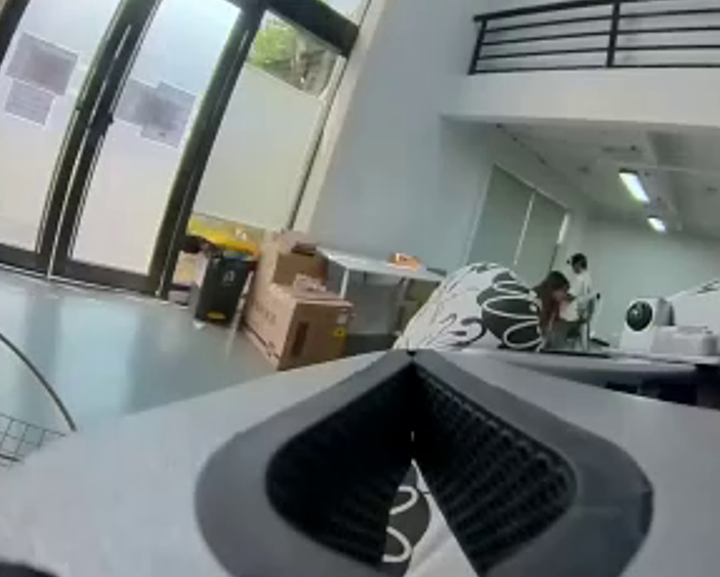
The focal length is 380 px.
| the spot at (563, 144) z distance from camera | 3.63 m |
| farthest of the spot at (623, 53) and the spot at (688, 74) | The spot at (623, 53) |
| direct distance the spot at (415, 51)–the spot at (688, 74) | 2.32 m |
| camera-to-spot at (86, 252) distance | 2.34 m |
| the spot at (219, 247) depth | 2.56 m |
